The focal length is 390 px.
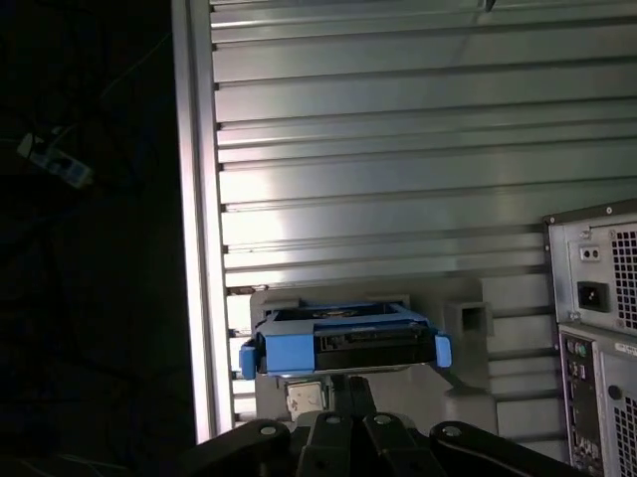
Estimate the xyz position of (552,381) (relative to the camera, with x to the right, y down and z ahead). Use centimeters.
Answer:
(22.4, 13.2, 37.2)

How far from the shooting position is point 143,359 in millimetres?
1189

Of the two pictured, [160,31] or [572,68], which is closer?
[572,68]

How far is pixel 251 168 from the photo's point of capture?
380 millimetres

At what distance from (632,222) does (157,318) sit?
1182 mm

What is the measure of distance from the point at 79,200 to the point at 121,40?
0.520m

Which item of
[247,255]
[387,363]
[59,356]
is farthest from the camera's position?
[59,356]

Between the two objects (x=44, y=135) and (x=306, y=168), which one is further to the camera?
(x=44, y=135)

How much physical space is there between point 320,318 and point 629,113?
14.48 inches

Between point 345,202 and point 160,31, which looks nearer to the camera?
point 345,202

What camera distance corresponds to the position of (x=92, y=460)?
3.904 feet

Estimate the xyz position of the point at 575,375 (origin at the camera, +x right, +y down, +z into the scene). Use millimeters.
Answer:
(227, 116, 343)

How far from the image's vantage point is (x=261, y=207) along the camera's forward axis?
1.243 feet

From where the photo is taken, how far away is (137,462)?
1.193 meters

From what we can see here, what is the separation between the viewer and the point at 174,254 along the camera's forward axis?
1199 millimetres

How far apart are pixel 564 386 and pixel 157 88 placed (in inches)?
50.46

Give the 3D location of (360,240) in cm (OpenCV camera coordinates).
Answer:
(4.0, -0.2, 37.7)

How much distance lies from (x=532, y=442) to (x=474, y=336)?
11.7 centimetres

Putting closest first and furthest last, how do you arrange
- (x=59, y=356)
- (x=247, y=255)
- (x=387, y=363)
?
(x=387, y=363)
(x=247, y=255)
(x=59, y=356)

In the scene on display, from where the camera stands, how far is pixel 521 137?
38.1 cm

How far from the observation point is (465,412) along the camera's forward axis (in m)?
0.227

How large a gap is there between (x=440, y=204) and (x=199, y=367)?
0.909ft

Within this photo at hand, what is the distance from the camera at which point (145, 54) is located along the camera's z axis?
122.0 centimetres
